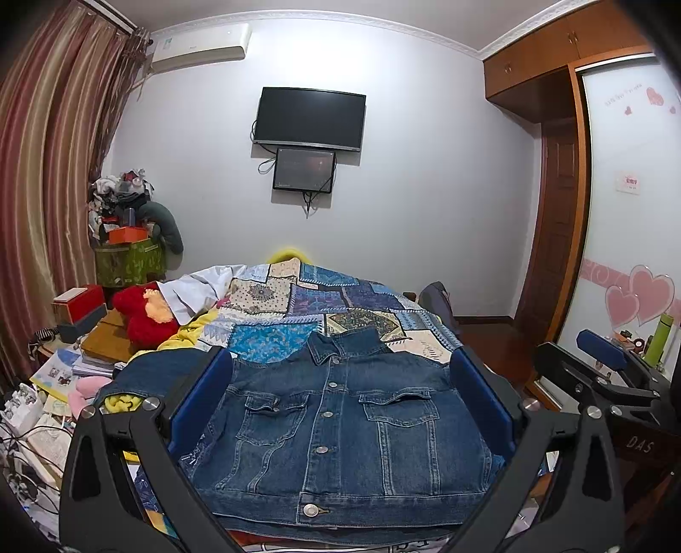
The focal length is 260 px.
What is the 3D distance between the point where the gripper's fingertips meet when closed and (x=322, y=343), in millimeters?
541

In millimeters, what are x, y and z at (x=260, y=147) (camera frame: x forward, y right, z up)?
(1645, -573, 902)

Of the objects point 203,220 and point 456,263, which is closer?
point 203,220

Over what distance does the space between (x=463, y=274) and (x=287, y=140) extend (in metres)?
1.75

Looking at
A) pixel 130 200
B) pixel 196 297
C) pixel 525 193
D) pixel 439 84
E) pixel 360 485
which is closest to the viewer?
pixel 360 485

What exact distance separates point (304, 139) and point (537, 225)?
2.18 m

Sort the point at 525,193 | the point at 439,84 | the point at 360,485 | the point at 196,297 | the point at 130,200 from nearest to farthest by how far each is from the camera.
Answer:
the point at 360,485 → the point at 196,297 → the point at 130,200 → the point at 439,84 → the point at 525,193

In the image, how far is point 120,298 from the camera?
1.956ft

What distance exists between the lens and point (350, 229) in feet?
6.17

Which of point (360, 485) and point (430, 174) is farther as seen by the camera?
point (430, 174)

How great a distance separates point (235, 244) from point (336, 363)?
150.1 centimetres

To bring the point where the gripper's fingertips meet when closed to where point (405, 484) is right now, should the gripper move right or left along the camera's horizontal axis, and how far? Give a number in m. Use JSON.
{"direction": "right", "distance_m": 0.078}

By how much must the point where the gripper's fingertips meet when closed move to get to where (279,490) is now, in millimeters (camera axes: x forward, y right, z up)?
(93, -72, -222)

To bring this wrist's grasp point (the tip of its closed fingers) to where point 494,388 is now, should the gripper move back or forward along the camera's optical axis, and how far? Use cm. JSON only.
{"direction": "back", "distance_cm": 5.5}

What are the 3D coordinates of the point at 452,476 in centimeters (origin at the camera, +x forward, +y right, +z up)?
(22.9, 14.0, -25.3)

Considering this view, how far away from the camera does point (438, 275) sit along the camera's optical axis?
2046 millimetres

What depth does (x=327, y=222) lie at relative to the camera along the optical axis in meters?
1.85

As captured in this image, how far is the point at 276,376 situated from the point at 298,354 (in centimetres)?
8.8

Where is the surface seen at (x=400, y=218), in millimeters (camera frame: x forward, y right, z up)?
(1889, 446, 415)

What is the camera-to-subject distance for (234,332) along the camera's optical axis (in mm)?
679

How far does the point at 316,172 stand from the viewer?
167.1 centimetres

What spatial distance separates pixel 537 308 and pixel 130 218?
10.771 ft

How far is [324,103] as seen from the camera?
1545mm

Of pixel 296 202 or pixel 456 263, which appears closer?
pixel 296 202

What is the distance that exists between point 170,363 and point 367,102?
76.81 inches

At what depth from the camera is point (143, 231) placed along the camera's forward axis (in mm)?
1389

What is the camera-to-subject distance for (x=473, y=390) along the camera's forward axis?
0.09 metres
